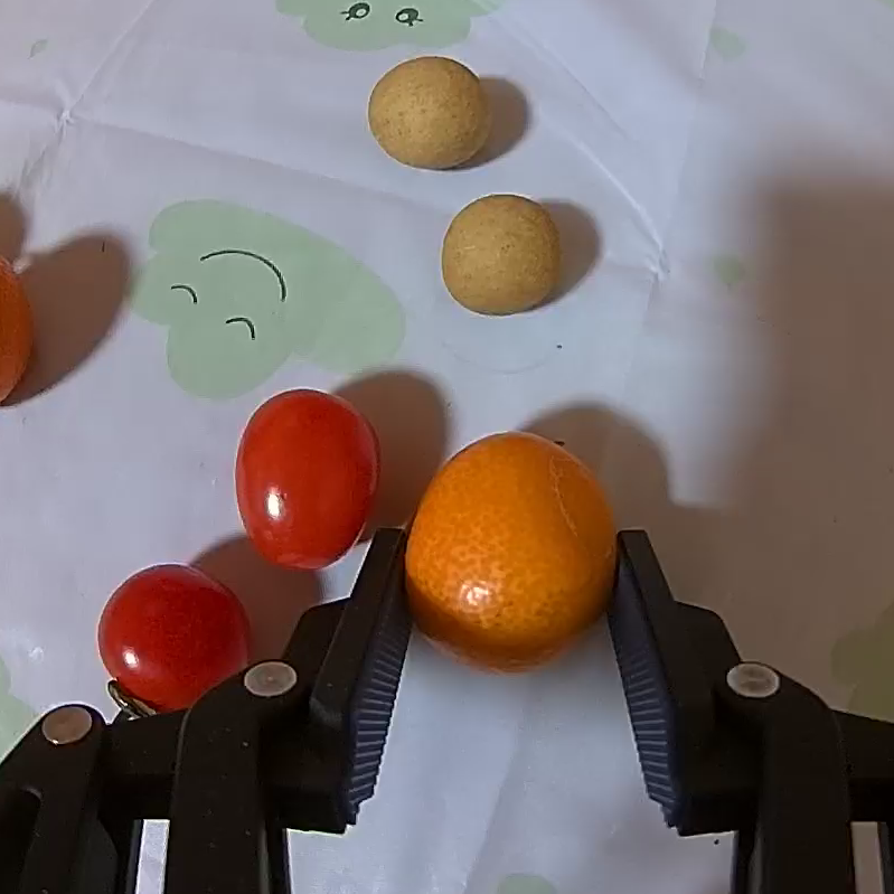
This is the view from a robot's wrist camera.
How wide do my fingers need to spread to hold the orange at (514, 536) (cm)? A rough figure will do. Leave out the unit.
3
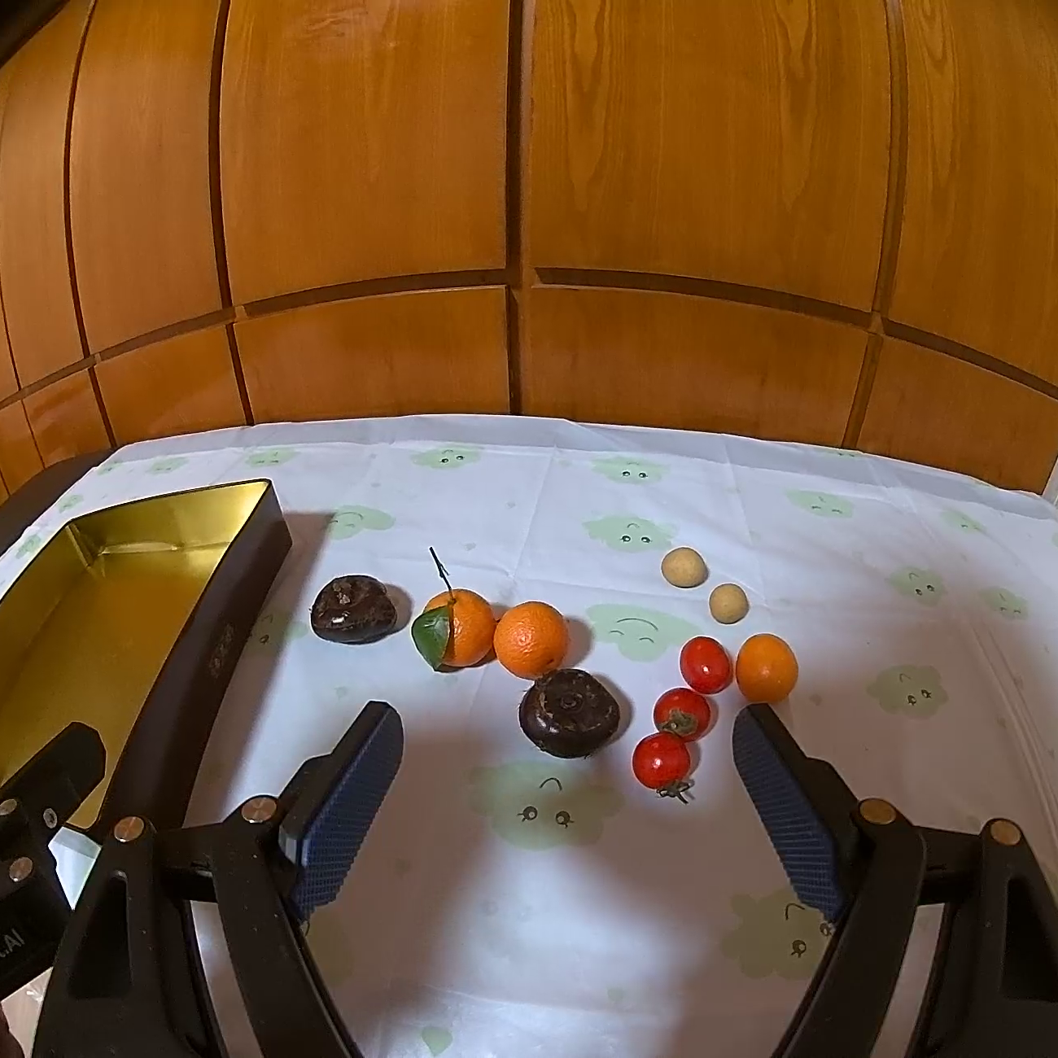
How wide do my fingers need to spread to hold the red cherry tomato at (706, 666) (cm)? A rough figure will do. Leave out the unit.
3
